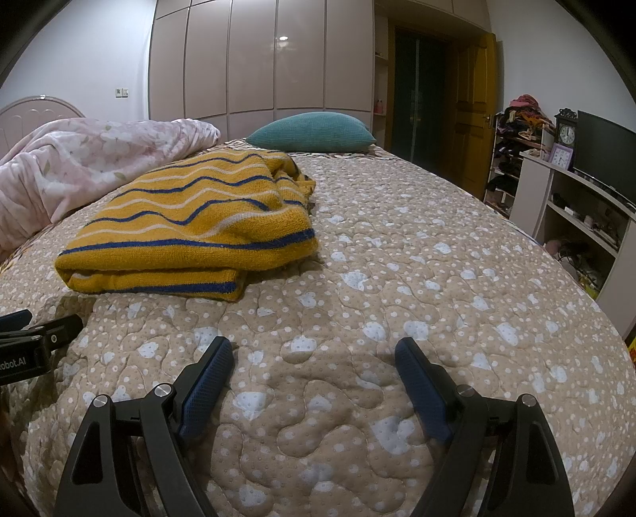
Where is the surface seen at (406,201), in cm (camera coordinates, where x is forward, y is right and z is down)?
(28.9, 12.2, -9.2)

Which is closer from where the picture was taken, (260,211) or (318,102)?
(260,211)

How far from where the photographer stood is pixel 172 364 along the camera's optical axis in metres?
0.10

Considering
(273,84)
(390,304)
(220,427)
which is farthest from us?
(273,84)

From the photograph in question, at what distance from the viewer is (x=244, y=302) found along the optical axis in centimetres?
13.4

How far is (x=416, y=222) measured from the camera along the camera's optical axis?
0.23 meters

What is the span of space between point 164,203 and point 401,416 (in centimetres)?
20.5

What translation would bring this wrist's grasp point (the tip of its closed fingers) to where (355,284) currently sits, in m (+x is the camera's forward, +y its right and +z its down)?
(0.017, 0.026, -0.030)

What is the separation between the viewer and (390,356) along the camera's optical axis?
10.4cm

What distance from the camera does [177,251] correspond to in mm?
123

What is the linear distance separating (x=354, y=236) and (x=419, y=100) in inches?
126.30

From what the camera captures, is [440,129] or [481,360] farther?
[440,129]

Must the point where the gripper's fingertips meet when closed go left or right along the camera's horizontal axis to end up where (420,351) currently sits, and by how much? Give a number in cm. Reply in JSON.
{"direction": "right", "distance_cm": 4.3}

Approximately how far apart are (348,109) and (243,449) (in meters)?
2.26

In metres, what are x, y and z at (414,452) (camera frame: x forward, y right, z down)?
(0.066, 0.038, 0.066)

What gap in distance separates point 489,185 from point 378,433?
2.47m

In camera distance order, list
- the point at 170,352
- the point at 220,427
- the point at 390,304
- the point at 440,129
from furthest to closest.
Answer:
the point at 440,129 > the point at 390,304 > the point at 170,352 > the point at 220,427

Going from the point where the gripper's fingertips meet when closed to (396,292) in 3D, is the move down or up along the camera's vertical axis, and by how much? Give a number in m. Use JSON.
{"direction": "up", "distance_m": 0.024}

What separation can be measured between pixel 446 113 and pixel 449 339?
3.35 meters

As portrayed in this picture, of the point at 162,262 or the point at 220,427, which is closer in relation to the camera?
the point at 220,427

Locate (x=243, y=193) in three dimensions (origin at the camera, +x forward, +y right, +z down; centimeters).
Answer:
(16.0, -4.7, -5.5)

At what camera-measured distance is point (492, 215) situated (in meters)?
0.27

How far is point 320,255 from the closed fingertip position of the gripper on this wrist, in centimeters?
6.5

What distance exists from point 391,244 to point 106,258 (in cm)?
21.0

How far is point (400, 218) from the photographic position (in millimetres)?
234

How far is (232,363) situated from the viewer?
0.331 feet

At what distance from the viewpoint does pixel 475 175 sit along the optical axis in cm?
199.1
